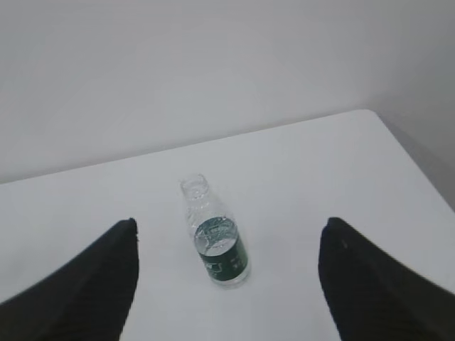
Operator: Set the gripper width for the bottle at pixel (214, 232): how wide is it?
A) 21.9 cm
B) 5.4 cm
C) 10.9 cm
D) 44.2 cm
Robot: B
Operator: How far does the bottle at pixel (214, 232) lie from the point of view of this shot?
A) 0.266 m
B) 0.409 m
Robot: B
